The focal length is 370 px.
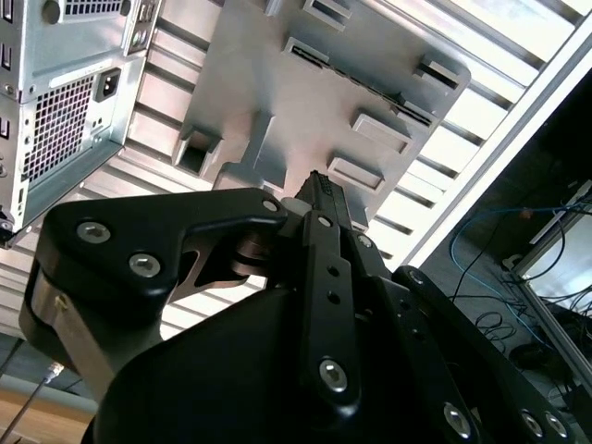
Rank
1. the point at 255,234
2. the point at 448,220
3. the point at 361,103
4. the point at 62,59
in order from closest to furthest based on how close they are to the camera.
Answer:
1. the point at 255,234
2. the point at 62,59
3. the point at 361,103
4. the point at 448,220

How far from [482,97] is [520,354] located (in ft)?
6.034

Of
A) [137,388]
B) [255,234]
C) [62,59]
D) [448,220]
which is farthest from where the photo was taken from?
[448,220]

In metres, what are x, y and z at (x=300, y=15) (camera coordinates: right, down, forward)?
(0.004, -0.167, 0.298)

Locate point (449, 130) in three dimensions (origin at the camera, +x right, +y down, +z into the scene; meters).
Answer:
(0.149, -0.085, 0.352)

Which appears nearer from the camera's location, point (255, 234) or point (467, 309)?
point (255, 234)

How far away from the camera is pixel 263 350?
0.074 meters

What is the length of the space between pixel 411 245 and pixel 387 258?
0.032 meters

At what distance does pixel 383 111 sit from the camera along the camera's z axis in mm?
338

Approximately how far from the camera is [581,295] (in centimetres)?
132.4

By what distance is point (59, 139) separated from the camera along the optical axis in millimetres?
265

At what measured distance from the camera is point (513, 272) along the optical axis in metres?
1.355

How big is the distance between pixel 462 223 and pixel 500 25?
1.164 m

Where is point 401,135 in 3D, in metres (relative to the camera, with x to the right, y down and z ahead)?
(0.098, -0.077, 0.337)

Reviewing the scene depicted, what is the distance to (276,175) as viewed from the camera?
0.355 meters

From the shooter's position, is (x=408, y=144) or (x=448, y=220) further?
(x=448, y=220)

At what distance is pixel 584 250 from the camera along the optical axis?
3.984ft

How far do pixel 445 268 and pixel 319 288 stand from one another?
153.8 cm

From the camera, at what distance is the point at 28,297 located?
8.7 cm

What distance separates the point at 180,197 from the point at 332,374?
0.203 ft

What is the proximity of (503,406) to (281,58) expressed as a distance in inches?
11.95

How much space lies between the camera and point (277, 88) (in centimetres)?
33.1

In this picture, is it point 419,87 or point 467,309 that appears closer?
point 419,87
